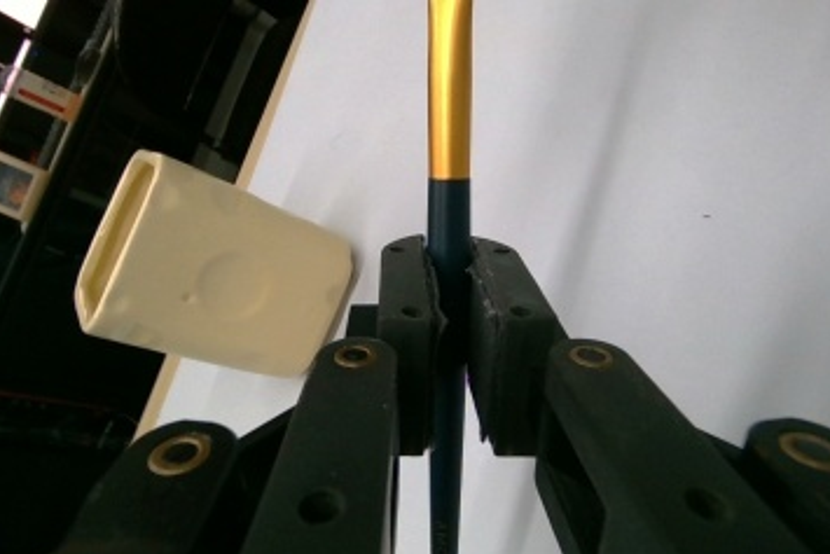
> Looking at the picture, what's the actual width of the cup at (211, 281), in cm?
8.0 cm wide.
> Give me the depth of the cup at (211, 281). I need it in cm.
That's 22.2 cm.
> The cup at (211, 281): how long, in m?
Roughly 0.132 m at its longest.
